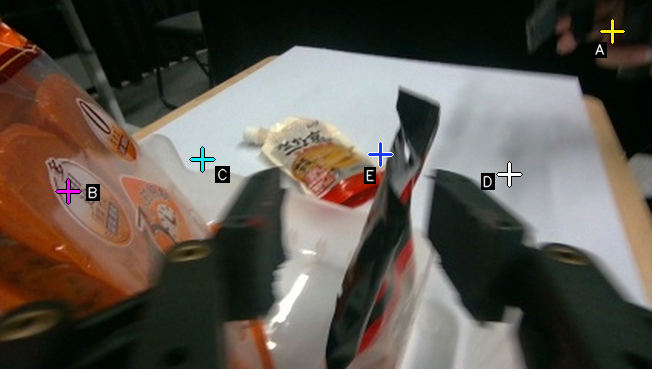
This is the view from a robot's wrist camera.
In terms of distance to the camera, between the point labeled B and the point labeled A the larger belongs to the point labeled A.
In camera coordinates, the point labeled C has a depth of 37.2 centimetres.
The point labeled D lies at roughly 34.0 centimetres from the camera.
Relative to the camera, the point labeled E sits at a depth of 37.3 centimetres.
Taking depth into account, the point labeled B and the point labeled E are 30.6 centimetres apart.
